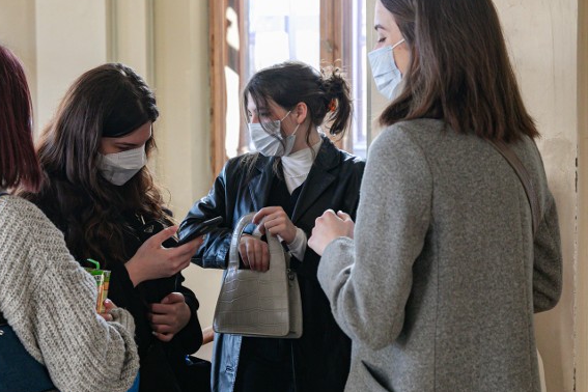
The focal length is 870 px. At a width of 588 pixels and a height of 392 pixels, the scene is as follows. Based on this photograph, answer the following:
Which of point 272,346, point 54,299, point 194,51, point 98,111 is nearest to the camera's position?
point 54,299

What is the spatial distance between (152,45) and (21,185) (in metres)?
2.73

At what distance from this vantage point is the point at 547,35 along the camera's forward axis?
2180mm

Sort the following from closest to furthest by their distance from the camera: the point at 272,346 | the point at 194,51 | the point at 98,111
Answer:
the point at 98,111 < the point at 272,346 < the point at 194,51

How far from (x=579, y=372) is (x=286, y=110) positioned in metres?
1.06

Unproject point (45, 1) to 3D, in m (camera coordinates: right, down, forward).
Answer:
(-1.23, -0.96, 4.19)

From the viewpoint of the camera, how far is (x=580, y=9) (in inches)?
86.6

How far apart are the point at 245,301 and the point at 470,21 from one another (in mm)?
1018

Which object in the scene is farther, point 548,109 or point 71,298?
point 548,109

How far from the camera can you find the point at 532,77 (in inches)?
86.6

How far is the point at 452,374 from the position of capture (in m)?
1.49

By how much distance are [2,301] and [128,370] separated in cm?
28

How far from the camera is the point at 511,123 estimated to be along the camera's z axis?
59.6 inches

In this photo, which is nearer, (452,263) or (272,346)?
(452,263)

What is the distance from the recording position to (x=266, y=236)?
7.41ft

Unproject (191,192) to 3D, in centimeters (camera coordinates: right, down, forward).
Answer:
(-50, -2, 417)

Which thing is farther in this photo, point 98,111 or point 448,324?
point 98,111

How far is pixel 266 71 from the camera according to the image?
258 centimetres

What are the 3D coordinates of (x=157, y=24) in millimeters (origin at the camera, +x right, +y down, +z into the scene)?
(-666, -835, 4162)

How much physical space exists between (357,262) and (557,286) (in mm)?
538

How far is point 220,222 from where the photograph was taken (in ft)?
8.39

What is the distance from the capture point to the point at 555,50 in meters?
2.18

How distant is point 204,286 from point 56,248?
271 centimetres
